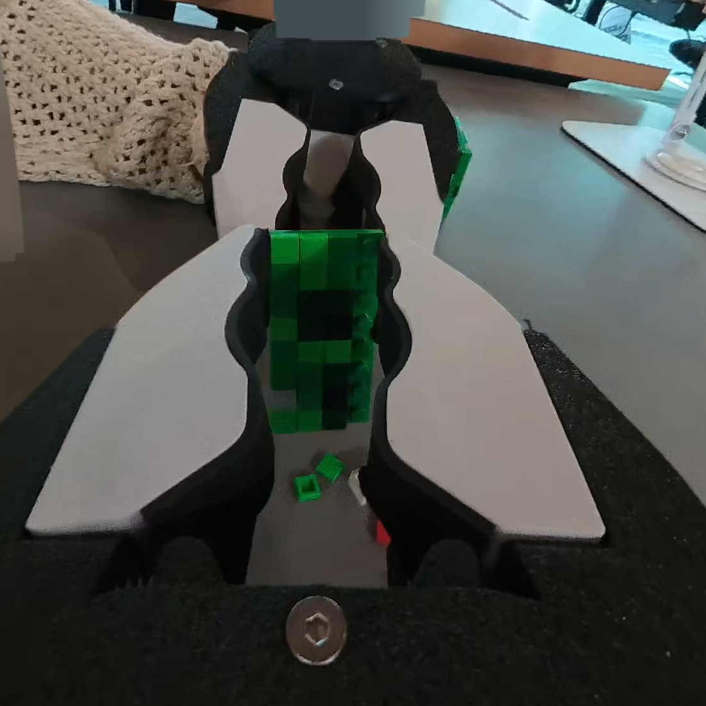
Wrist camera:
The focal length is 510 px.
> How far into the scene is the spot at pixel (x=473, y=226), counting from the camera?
13.9 in
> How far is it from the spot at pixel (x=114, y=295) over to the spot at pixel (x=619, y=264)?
12.8 in
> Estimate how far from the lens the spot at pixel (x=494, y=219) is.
14.4 in
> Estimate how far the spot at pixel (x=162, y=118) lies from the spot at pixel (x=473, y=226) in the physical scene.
8.4 in
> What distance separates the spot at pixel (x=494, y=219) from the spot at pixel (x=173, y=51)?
9.4 in
